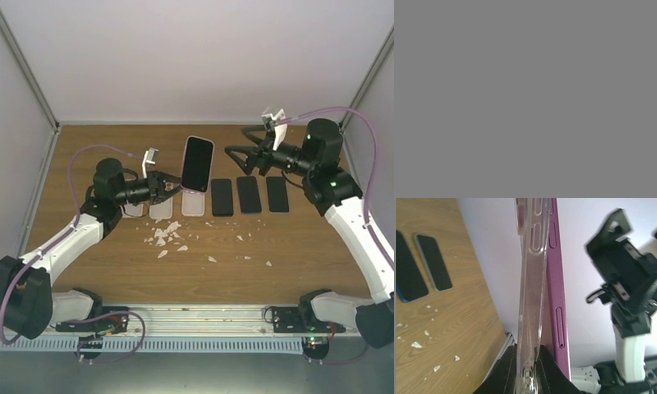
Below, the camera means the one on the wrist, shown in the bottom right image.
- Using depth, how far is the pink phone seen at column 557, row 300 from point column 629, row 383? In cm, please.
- approx 47 cm
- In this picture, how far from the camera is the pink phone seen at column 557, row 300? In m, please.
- Roughly 0.10 m.
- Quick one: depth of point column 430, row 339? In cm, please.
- The depth is 35 cm.
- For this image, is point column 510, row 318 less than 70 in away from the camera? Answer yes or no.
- yes
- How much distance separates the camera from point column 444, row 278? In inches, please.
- Maybe 17 in.
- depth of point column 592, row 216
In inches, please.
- The camera is 25 in from point column 592, row 216.
